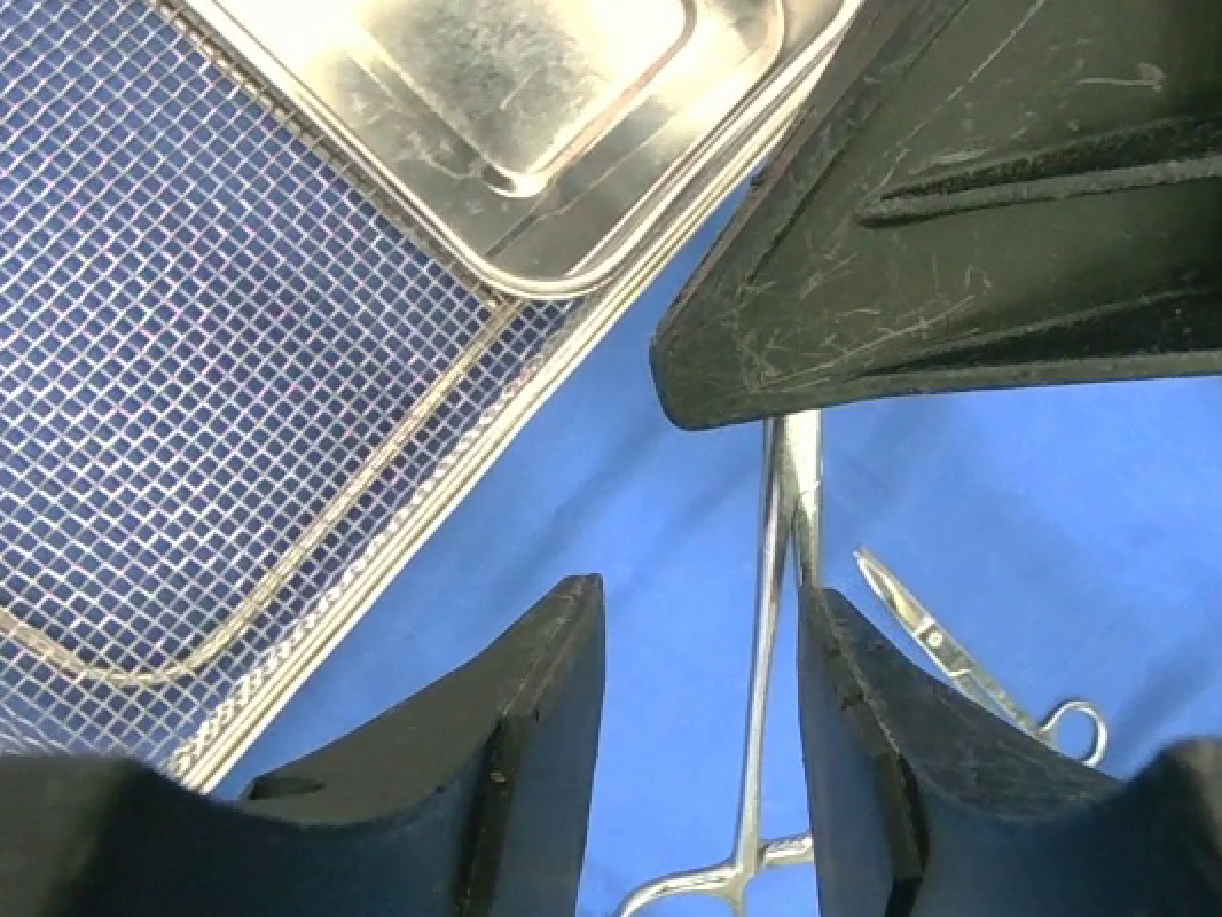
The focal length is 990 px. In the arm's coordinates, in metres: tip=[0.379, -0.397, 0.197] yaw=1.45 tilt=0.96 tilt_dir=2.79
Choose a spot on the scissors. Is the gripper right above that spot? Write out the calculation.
Scissors: pixel (938, 640)
Spot straight below the gripper: (533, 564)
Gap right in the picture ≈ 0.148 m
Gap up in the picture ≈ -0.029 m
Picture right, in the arm's axes = (cos(yaw), sin(yaw)) = (cos(1.45), sin(1.45)) = (0.121, 0.993)
Picture up, in the arm's axes = (-sin(yaw), cos(yaw)) = (-0.993, 0.121)
Move = gap right * picture right + gap up * picture up = 0.148 * (0.121, 0.993) + (-0.029) * (-0.993, 0.121) = (0.047, 0.143) m
New position = tip + move = (0.379, -0.397) + (0.047, 0.143) = (0.426, -0.254) m
Distance to move = sqrt(0.047^2 + 0.143^2) = 0.151 m
Lined up (within 0.02 m)? 0.151 >= 0.02, so no
